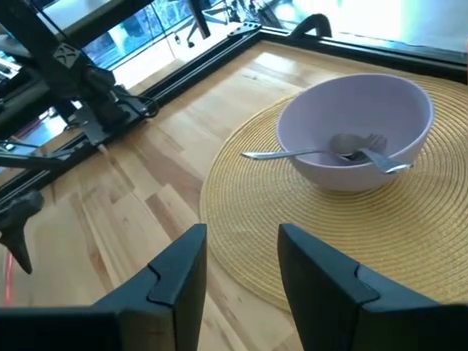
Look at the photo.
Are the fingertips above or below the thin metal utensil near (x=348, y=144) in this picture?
below
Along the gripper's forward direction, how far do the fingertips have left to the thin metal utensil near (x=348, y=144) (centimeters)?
roughly 27.3 cm
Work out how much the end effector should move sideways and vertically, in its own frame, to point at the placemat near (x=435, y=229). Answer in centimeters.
right: 18.5 cm, then down: 8.6 cm
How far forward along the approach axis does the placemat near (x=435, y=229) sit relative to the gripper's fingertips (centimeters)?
roughly 16.0 cm
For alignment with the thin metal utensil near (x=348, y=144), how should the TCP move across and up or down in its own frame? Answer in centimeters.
right: 14.2 cm, then down: 3.6 cm
